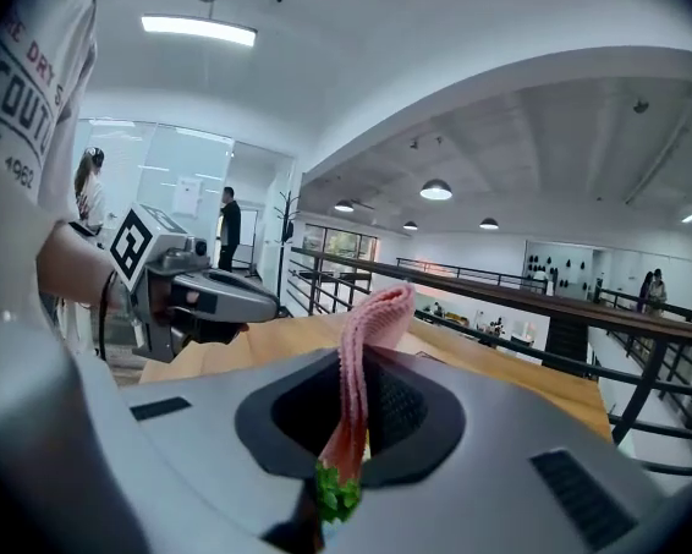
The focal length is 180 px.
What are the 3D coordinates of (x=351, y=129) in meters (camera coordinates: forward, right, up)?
(1.491, 0.036, 1.452)

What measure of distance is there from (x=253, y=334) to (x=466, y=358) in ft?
2.276

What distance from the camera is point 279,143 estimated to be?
6.940 ft

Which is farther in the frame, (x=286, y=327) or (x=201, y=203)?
(x=201, y=203)

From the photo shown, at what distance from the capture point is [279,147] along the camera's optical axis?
212.8 centimetres

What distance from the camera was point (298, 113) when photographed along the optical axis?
2070 millimetres

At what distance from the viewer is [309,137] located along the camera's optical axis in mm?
2276

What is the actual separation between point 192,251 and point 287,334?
1.571 feet

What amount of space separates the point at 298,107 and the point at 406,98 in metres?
2.020

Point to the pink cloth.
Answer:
(352,363)

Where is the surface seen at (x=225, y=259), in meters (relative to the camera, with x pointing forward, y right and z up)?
(2.558, -1.834, 0.228)

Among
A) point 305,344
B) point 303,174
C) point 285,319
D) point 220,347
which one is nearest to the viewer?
point 220,347

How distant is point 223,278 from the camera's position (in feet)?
0.680

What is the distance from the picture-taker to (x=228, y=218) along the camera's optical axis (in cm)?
240.0

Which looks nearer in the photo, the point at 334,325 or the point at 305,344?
the point at 305,344

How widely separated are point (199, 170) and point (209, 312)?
265.8cm

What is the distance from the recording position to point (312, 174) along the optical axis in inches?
96.67

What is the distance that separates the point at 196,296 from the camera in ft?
0.492
